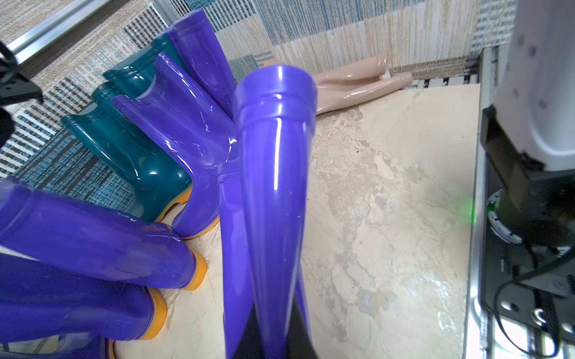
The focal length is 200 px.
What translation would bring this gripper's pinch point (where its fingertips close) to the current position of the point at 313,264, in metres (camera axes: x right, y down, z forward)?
(0.051, 0.073, 0.198)

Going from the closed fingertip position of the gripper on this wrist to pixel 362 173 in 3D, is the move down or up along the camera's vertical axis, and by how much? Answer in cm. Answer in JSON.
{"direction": "up", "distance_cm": 5.2}

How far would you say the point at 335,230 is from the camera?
1.003 ft

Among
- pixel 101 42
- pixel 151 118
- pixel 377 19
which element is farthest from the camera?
pixel 101 42

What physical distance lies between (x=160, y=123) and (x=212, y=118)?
94 mm

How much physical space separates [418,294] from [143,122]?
47.7 centimetres

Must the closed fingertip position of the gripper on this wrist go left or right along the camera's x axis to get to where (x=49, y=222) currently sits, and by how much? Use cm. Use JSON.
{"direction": "left", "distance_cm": 22.7}

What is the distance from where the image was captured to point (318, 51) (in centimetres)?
51.4

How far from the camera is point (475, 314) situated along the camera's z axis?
0.647ft

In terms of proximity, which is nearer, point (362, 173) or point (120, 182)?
point (362, 173)

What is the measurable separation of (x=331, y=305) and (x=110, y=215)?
302mm

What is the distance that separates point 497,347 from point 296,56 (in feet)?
1.99

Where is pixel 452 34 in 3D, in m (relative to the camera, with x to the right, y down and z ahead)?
(0.322, -0.241, 0.370)

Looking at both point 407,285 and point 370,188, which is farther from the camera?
point 370,188

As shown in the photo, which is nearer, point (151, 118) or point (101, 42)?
point (151, 118)

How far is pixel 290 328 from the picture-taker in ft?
0.23

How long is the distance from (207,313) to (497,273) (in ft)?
1.24

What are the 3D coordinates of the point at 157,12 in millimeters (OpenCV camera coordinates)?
(-360, -453, 599)

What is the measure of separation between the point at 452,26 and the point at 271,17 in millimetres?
377

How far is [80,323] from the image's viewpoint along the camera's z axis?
26.1 cm

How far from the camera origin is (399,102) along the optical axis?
1.257 feet

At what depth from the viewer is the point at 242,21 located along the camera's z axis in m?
0.54

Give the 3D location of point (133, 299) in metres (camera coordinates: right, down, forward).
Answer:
(-0.232, 0.189, 0.322)

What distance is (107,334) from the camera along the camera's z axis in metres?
0.30

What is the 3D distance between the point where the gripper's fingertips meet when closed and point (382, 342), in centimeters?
20.5

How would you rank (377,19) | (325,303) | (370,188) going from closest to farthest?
(325,303), (370,188), (377,19)

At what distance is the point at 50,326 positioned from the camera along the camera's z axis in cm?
23.6
